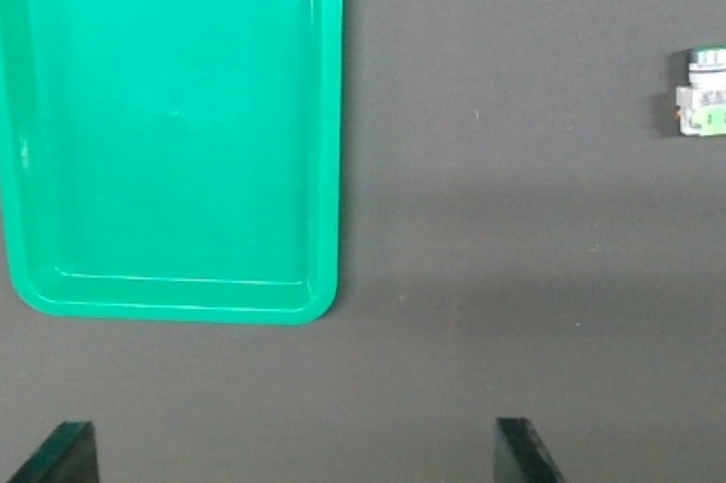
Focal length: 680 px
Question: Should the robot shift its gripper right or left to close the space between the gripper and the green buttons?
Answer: right

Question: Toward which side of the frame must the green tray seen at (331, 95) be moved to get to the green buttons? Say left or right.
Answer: right

